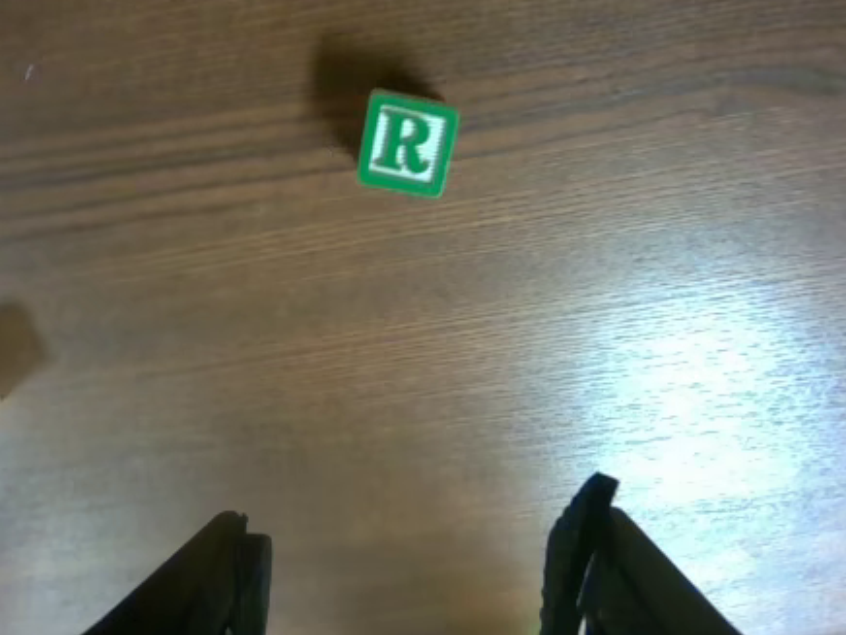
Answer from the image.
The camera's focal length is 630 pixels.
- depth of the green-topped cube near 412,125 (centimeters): 21
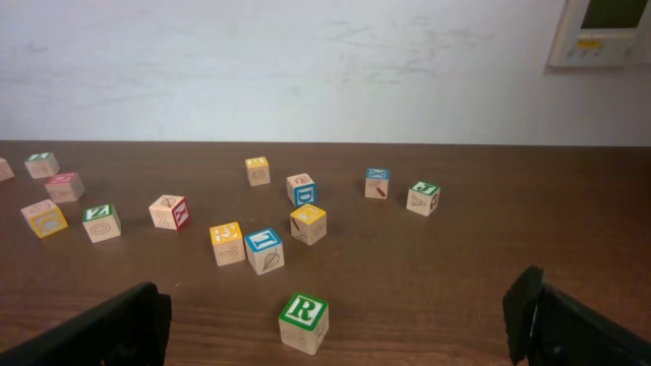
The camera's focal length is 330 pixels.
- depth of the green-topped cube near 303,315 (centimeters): 25
